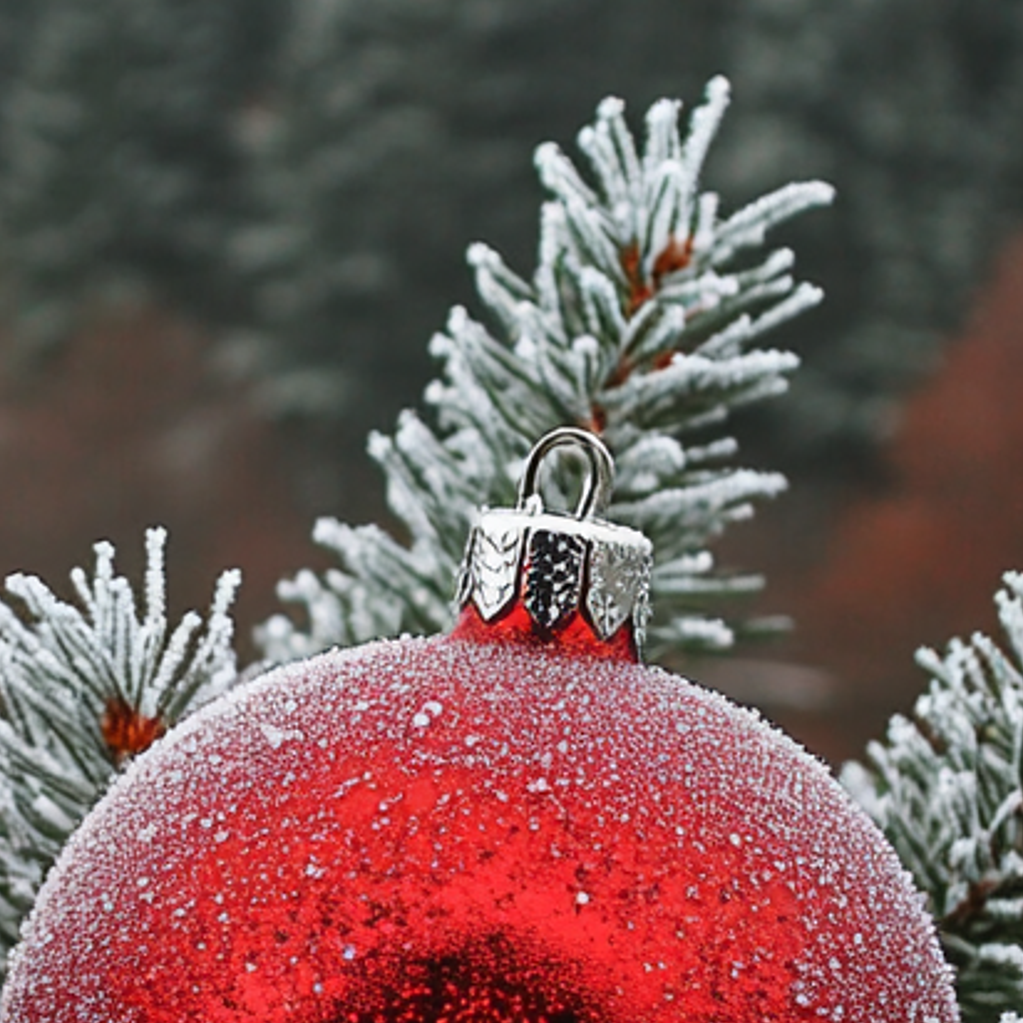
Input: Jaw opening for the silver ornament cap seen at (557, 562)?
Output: 1.7 centimeters
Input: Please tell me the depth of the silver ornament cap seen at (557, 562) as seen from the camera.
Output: 27.9 centimeters
